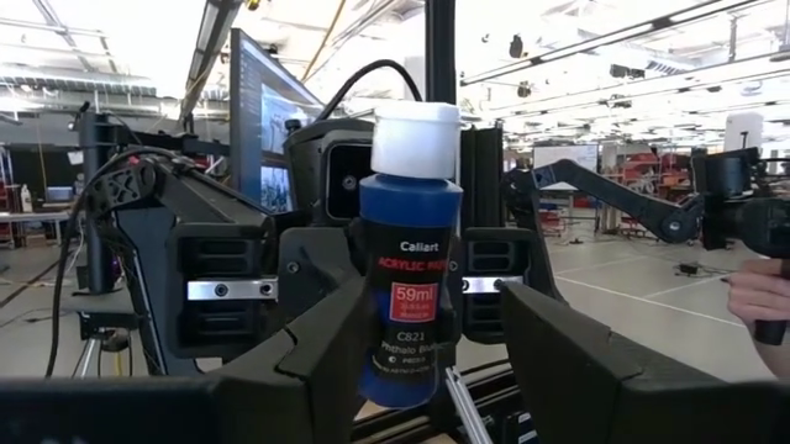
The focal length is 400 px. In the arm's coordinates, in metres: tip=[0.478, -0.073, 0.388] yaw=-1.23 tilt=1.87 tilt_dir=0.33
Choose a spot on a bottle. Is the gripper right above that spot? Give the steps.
Bottle: pixel (410, 197)
Where the gripper would land: (435, 295)
Error right in the image ~ -0.005 m
Error up in the image ~ 0.003 m
Image right, in the arm's axes = (cos(yaw), sin(yaw)) = (cos(-1.23), sin(-1.23)) = (0.334, -0.942)
Image up, in the arm's axes = (-sin(yaw), cos(yaw)) = (0.942, 0.334)
Move = error right * image right + error up * image up = -0.005 * (0.334, -0.942) + 0.003 * (0.942, 0.334) = (0.001, 0.006) m
New position = tip + move = (0.478, -0.073) + (0.001, 0.006) = (0.479, -0.067) m
Distance to move = sqrt(0.001**2 + 0.006**2) = 0.006 m
Lined up (within 0.02 m)? 0.006 < 0.02, so yes
